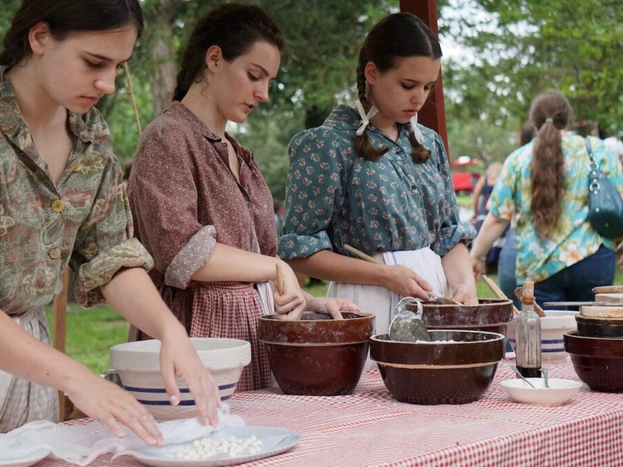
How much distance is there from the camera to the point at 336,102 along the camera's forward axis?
7.87 meters

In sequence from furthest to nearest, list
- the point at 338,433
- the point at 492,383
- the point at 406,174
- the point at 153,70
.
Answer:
1. the point at 153,70
2. the point at 406,174
3. the point at 492,383
4. the point at 338,433

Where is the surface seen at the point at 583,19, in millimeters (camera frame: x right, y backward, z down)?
(2120, -6904, -1667)

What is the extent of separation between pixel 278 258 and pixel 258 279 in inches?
8.3

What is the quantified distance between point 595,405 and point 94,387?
3.54ft

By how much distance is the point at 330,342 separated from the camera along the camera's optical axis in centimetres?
196

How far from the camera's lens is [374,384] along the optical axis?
219 cm

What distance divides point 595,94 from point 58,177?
24.6 ft

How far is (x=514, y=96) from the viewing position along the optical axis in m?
9.40

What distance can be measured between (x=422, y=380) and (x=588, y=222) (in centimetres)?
262

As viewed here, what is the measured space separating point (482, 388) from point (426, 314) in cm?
36

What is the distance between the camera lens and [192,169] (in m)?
2.19

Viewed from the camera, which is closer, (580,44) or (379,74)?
(379,74)

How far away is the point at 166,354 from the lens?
1503 millimetres

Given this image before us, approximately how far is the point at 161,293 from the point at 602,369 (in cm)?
108

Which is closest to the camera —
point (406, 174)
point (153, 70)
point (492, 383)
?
point (492, 383)

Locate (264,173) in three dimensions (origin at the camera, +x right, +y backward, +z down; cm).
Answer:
(-77, -1475, -100)

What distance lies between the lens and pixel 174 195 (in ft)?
6.95

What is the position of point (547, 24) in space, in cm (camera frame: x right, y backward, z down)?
(191, -718, -170)

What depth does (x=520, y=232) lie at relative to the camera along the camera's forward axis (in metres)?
4.53

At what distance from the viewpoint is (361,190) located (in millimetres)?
2618

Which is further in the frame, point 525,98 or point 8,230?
point 525,98

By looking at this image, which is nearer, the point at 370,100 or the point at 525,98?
the point at 370,100
